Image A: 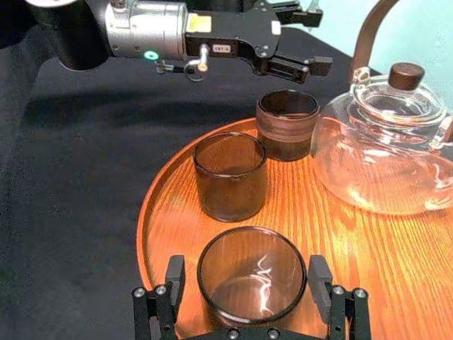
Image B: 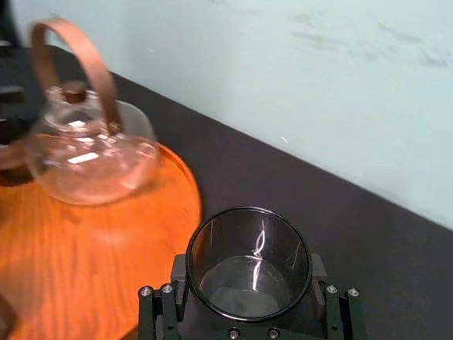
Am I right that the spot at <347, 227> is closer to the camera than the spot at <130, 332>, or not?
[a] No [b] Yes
[a] No
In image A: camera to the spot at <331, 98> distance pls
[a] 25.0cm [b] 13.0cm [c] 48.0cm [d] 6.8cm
[c] 48.0cm
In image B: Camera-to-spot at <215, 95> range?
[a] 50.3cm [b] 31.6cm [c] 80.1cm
[a] 50.3cm
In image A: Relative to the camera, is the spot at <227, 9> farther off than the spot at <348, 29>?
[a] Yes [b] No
[a] Yes
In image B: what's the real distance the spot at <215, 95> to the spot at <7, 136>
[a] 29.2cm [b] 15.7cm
[a] 29.2cm
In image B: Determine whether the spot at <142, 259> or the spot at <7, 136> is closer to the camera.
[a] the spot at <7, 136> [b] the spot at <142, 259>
[b] the spot at <142, 259>
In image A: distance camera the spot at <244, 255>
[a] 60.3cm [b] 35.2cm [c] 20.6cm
[c] 20.6cm
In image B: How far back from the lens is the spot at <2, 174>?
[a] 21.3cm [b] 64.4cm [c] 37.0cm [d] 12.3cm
[c] 37.0cm
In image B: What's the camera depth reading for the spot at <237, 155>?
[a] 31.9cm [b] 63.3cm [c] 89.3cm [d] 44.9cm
[d] 44.9cm
